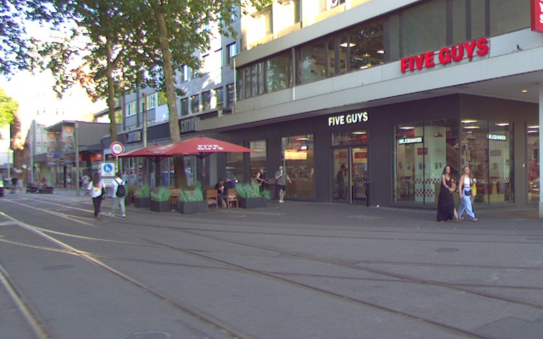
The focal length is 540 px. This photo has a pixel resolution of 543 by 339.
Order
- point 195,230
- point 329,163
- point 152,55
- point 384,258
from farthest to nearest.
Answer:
point 152,55
point 329,163
point 195,230
point 384,258

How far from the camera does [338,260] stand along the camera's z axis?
9179mm

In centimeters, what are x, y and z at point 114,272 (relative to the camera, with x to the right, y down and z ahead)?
(-241, 156, 890)

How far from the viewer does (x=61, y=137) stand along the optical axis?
244 ft

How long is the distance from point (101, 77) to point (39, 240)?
31112mm

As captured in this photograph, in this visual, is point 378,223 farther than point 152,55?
No

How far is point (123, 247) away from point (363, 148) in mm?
16817

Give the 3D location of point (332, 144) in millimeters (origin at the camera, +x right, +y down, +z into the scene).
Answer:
(2788, -1078, 23961)

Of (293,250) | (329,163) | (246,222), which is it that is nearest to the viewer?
(293,250)

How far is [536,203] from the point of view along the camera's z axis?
19.6 metres

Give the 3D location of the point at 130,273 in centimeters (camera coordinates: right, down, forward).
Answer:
(-217, 157, 889)

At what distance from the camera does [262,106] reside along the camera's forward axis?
2682 cm

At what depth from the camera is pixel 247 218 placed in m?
18.3

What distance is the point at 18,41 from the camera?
35714 mm

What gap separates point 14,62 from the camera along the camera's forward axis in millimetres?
35569

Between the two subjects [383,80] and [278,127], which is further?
[278,127]

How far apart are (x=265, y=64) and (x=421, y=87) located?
41.2 ft

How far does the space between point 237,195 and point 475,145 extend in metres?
16.3

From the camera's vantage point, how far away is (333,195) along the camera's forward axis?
26.6 meters

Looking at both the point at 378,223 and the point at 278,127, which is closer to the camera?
the point at 378,223

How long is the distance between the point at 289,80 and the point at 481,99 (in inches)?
421

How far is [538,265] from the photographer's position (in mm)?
7790

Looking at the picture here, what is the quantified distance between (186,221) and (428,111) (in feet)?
29.9
